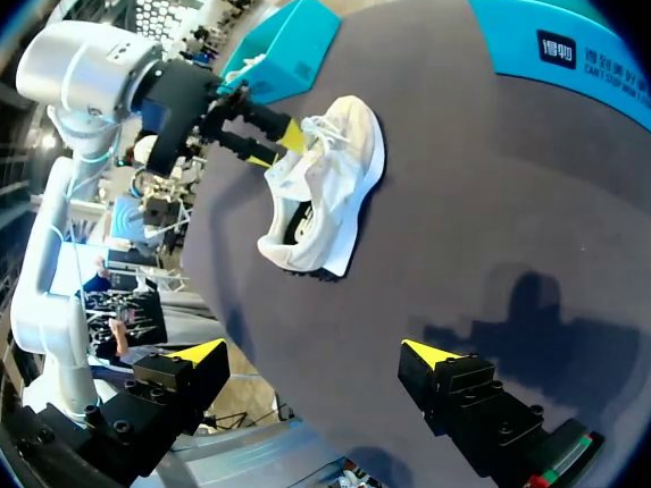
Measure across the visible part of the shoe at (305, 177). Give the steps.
True size ≈ 13.0 cm
Opposite edges: (273, 165), (363, 199)
Size in the image = √((363 − 273)² + (199 − 165)²) = 96 px
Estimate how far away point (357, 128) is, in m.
0.29
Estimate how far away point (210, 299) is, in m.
0.68
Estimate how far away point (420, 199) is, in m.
0.28
